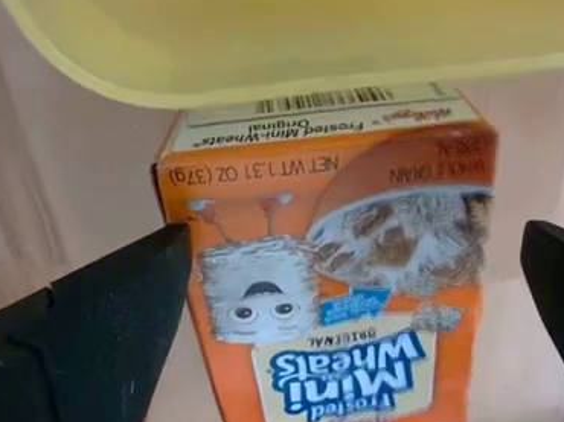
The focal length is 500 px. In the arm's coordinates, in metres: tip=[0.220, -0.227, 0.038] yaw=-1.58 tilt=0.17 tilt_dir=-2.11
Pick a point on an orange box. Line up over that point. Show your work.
Orange box: pixel (326, 188)
Where the gripper would land: (363, 235)
Error right in the image ≈ -0.008 m
Error up in the image ≈ 0.012 m
Image right, in the arm's axes = (cos(yaw), sin(yaw)) = (cos(-1.58), sin(-1.58)) = (-0.009, -1.000)
Image up, in the arm's axes = (-sin(yaw), cos(yaw)) = (1.000, -0.009)
Move = error right × image right + error up × image up = -0.008 × (-0.009, -1.000) + 0.012 × (1.000, -0.009) = (0.012, 0.008) m
Goal = tip + move = (0.220, -0.227) + (0.012, 0.008) = (0.232, -0.219) m
Distance to move = √(0.012² + 0.008²) = 0.014 m
Lined up already (within 0.02 m)? 0.014 < 0.02, so yes
